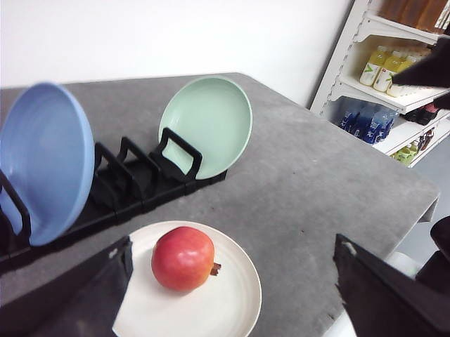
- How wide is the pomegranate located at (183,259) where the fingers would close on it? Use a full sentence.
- Side to side, the width of the pomegranate located at (183,259) is about 7.7 cm.
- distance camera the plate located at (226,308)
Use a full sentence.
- In this image, the depth of the plate located at (226,308) is roughly 42.0 cm.
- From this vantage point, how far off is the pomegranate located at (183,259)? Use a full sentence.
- Measured from the camera, the pomegranate located at (183,259) is 38.0 cm away.
